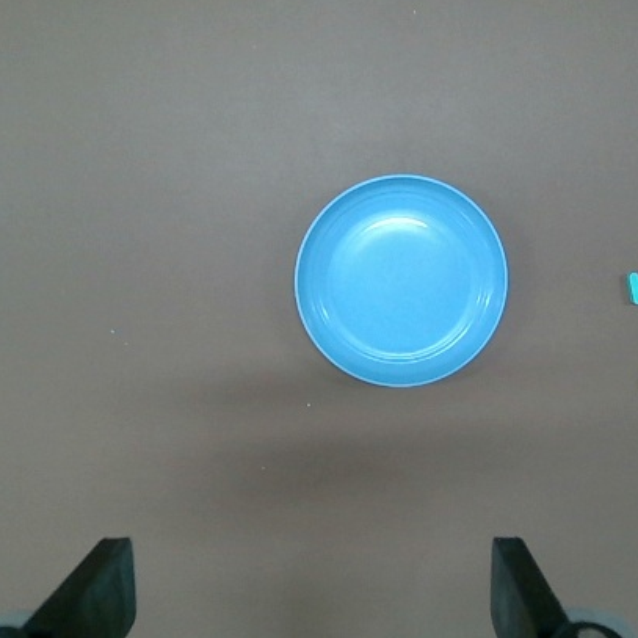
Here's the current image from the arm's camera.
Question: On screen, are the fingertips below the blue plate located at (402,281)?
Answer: Yes.

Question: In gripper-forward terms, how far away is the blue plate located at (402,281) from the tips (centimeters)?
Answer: That'd be 42.2 cm.

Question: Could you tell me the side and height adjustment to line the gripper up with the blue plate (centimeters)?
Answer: 5.6 cm to the right and 6.4 cm up to line up with the blue plate.

